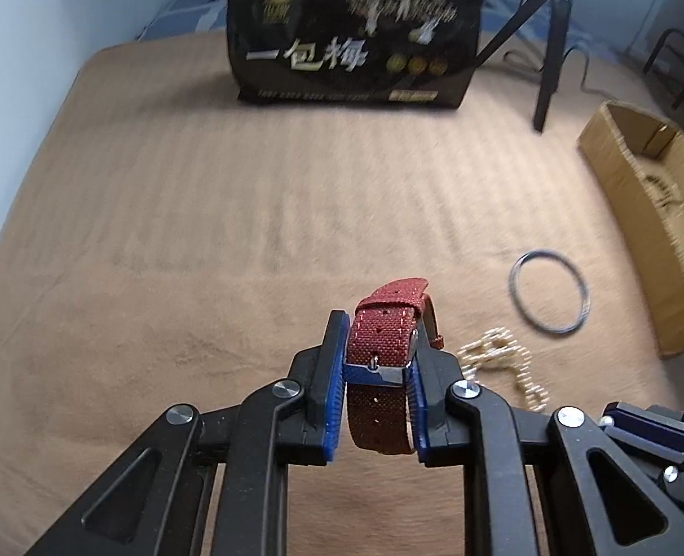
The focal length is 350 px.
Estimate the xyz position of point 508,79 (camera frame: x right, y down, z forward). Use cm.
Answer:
(20.9, -24.8, 35.1)

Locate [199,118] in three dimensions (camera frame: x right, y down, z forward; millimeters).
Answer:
(-145, -152, 296)

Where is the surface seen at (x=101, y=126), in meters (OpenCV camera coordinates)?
(-0.277, -0.157, 0.294)

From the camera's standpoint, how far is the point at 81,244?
0.233m

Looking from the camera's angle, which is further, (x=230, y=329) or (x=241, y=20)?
(x=241, y=20)

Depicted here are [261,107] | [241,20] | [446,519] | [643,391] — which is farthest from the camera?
[261,107]

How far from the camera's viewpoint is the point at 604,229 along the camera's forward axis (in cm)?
25.1

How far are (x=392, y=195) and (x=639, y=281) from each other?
0.787 ft

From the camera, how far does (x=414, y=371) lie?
0.089m

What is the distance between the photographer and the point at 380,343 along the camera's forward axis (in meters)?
0.097

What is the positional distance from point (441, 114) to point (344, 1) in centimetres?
14.8

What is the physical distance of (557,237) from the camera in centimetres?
24.7

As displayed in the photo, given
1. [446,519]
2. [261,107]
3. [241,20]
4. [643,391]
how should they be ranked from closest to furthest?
1. [446,519]
2. [643,391]
3. [241,20]
4. [261,107]

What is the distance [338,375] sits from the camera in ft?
0.300

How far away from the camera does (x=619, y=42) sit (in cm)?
116.8

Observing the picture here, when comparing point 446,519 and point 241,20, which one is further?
point 241,20

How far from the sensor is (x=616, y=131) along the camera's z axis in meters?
0.224

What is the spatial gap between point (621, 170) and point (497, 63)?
0.803ft

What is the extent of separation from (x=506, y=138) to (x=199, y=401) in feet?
1.135

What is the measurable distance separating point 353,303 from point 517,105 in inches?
12.04

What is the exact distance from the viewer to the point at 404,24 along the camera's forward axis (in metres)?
0.244

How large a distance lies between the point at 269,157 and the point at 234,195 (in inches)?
1.85

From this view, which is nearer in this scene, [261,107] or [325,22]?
[325,22]
